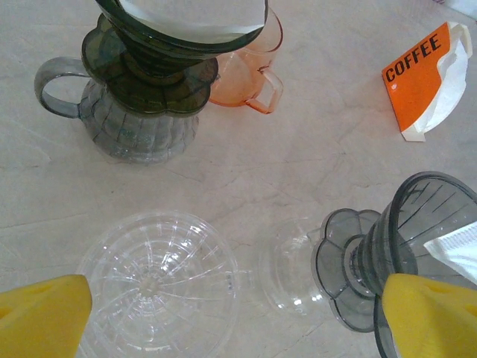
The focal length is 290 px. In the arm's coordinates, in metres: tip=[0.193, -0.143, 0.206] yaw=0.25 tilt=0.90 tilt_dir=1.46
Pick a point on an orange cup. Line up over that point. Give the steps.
Orange cup: pixel (231, 92)
Spot straight below the gripper: (146, 293)
Error right in the image ~ 0.073 m
Error up in the image ~ 0.219 m
Image right, in the arm's axes = (cos(yaw), sin(yaw)) = (cos(0.25), sin(0.25)) = (0.969, 0.247)
Image up, in the arm's axes = (-sin(yaw), cos(yaw)) = (-0.247, 0.969)
Move = error right * image right + error up * image up = 0.073 * (0.969, 0.247) + 0.219 * (-0.247, 0.969) = (0.017, 0.230) m
Goal = tip + move = (0.193, -0.143) + (0.017, 0.230) = (0.210, 0.087) m
Length of the move = sqrt(0.017**2 + 0.230**2) = 0.231 m
Already lined up (within 0.02 m)? 0.231 >= 0.02, so no
